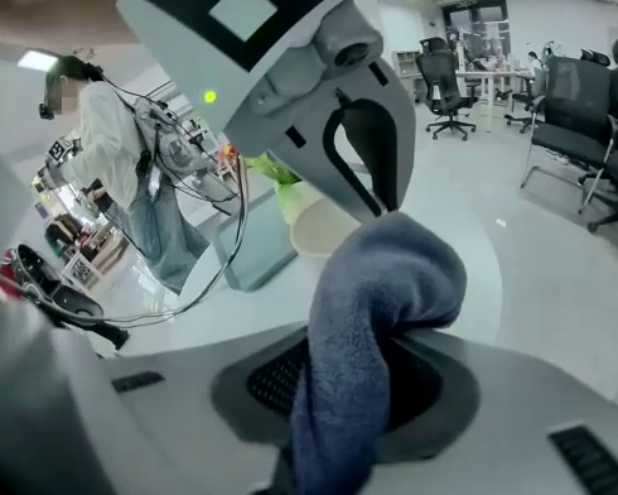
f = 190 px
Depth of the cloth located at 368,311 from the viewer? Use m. 0.079 m
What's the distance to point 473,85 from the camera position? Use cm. 106.6 cm
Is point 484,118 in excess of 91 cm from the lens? yep
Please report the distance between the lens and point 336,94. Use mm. 87 mm
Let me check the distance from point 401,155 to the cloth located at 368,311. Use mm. 104 mm
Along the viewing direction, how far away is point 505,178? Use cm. 92.0 cm
